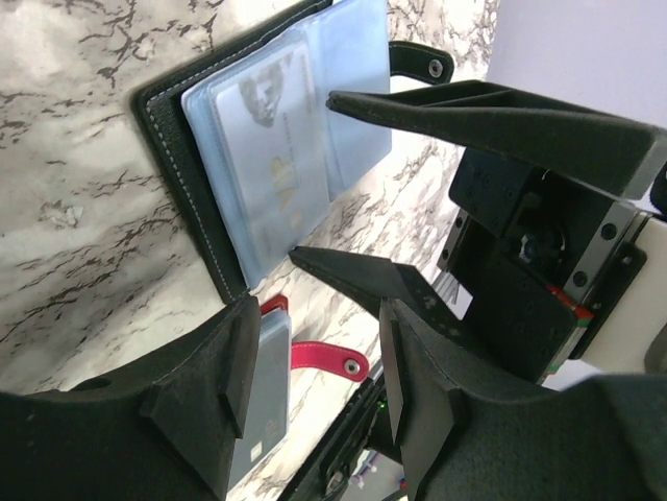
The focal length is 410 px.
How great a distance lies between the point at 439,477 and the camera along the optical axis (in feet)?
0.244

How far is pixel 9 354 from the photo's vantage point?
0.116 metres

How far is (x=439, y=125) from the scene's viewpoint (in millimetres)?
158

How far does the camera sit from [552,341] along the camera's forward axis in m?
0.155

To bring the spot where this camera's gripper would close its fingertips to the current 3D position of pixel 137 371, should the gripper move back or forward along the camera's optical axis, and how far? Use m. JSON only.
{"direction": "back", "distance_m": 0.068}

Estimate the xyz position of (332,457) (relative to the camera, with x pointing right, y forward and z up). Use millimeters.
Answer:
(-4, 383, -190)

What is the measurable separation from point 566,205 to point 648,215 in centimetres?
2.9

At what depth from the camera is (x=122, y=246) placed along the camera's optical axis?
0.137 meters

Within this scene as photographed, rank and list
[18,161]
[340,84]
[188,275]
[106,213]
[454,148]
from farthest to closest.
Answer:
[454,148] > [340,84] > [188,275] > [106,213] > [18,161]

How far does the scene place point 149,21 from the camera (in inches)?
4.80

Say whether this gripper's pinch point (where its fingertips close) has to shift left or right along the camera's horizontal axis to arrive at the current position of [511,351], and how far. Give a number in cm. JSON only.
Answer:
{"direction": "right", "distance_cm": 8.1}

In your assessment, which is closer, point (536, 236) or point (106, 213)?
point (106, 213)

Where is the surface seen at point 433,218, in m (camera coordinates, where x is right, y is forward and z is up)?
(0.109, 0.463, 0.042)

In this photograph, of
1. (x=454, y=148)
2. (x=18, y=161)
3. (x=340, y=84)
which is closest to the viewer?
(x=18, y=161)

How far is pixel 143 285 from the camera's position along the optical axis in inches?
5.85

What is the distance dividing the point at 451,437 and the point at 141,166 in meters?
0.123

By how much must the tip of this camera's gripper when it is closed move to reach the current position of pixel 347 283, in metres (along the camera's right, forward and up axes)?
(0.012, 0.050, 0.005)

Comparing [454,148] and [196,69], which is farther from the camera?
[454,148]

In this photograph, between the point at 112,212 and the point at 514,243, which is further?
the point at 514,243

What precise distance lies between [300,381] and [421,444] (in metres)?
0.212

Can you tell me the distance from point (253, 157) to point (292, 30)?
0.055 metres

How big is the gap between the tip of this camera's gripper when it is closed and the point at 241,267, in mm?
52

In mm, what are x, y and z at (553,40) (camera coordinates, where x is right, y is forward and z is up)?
(247, 461, 245)

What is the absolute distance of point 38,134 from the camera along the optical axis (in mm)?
106

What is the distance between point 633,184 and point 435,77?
5.59 inches

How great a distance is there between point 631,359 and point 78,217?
0.190m

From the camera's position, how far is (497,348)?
0.179m
